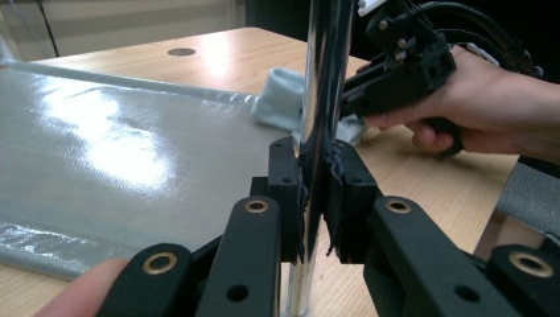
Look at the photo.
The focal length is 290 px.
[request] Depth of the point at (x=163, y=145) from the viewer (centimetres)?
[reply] 28.2 centimeters.
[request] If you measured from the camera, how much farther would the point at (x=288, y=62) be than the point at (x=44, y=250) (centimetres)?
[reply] 32.4 centimeters.
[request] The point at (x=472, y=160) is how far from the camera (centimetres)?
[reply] 29.5 centimeters.
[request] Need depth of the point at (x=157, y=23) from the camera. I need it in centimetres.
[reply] 158.7 centimeters.
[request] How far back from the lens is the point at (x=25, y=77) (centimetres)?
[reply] 39.4 centimeters.
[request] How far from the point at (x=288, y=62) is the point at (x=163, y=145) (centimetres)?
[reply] 30.4 centimeters.
